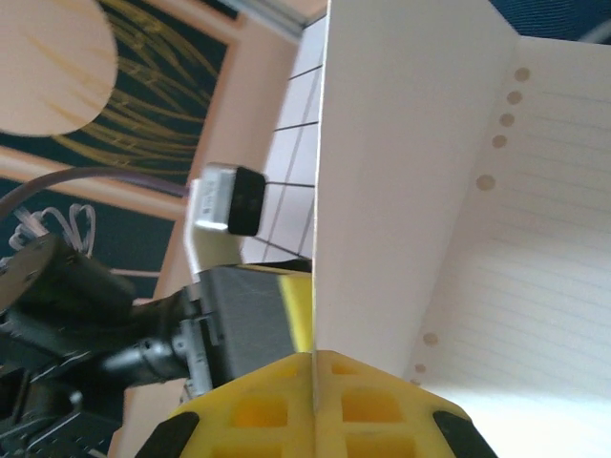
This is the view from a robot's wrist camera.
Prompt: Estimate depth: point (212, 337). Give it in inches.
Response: Depth: 6.9in.

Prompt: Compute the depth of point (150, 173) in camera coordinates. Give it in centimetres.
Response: 67.3cm or so.

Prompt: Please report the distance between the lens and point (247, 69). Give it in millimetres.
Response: Its depth is about 719mm.

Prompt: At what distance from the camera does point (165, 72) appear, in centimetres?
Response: Point (165, 72) sits about 66.1cm away.

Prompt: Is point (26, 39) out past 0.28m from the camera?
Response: Yes.

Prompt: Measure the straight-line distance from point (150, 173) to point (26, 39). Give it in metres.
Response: Estimated: 0.257m.

